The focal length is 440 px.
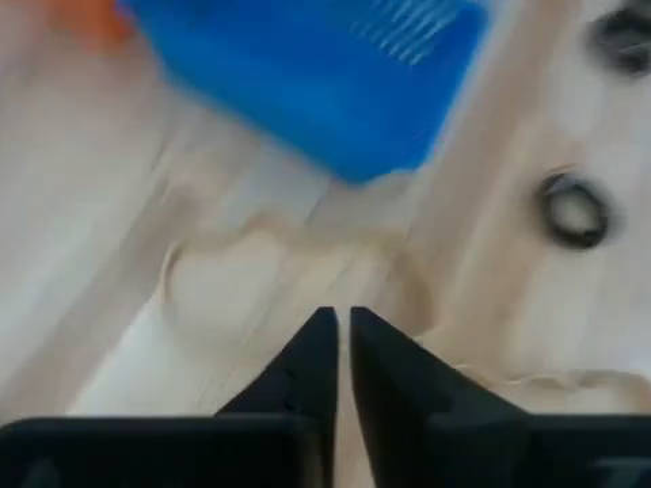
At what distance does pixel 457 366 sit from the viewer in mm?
237

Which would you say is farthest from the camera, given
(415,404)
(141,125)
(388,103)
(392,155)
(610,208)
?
(610,208)

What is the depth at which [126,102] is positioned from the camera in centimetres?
22.9

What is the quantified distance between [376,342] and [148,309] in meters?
0.153

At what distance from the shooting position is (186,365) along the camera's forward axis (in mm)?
203

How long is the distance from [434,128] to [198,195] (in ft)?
0.401

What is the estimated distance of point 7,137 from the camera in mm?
209

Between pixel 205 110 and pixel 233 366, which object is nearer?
pixel 233 366

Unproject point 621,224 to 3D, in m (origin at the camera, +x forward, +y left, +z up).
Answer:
(0.293, -0.193, 0.013)

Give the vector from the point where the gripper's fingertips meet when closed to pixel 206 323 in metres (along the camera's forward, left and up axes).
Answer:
(0.101, 0.063, -0.018)

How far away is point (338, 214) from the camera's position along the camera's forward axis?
0.243 meters

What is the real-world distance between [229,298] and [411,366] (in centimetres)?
15.6

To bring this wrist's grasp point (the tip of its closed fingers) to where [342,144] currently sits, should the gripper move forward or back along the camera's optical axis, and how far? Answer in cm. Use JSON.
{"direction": "forward", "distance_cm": 9.8}

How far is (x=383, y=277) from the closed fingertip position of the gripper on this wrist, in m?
0.133

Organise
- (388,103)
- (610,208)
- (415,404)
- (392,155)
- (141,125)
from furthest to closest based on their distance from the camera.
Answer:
(610,208) > (388,103) > (141,125) > (392,155) > (415,404)

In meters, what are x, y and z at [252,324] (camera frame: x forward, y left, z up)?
(0.216, 0.036, -0.040)

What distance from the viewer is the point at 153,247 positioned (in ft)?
0.699

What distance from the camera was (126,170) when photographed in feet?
0.721

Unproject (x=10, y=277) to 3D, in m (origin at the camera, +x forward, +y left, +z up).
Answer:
(0.193, 0.144, -0.015)

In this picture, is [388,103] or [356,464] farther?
[388,103]

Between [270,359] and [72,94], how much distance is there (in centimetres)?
17.1

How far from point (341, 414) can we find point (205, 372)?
0.069m

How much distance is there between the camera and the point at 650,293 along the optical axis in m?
0.283

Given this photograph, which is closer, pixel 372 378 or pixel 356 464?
pixel 372 378

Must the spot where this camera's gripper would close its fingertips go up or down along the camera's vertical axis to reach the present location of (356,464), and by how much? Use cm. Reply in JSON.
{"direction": "down", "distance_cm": 8.6}

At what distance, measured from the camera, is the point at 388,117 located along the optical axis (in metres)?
0.268

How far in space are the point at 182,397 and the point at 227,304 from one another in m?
0.048
